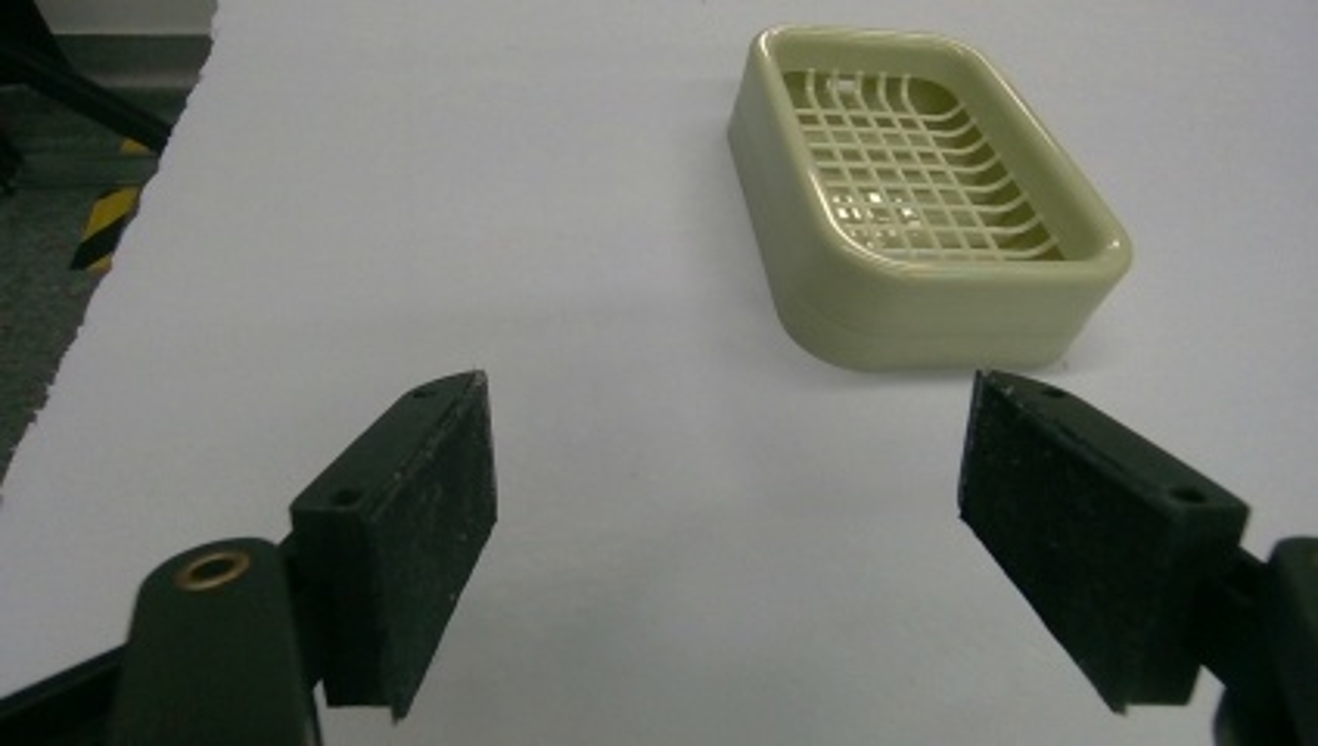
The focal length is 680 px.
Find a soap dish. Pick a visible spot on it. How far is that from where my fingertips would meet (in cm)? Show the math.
Where the fingertips would meet: at (716, 418), depth ≈ 11.4 cm
Soap dish: at (946, 244), depth ≈ 19.5 cm
Forward = object depth - fingertip depth = 19.5 - 11.4 = 8.1 cm
Right of the fingertips ≈ 7.3 cm
Down from the fingertips ≈ -4.5 cm
Distance = sqrt(forward^2 + right^2 + down^2) = sqrt(8.1^2 + 7.3^2 + (-4.5)^2) = 11.8 cm
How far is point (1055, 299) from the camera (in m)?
0.17
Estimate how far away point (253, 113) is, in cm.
22.3
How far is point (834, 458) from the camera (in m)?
0.16
